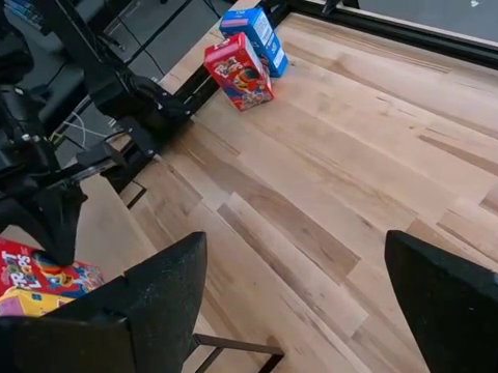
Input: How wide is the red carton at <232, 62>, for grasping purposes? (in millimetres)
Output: 78 mm.
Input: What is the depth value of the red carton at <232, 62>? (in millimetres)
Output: 548 mm.
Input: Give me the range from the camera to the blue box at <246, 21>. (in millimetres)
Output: 547 mm.
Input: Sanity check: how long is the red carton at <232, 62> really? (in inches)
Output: 4.9 in.
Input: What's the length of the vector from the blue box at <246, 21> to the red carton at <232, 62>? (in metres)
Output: 0.071 m.
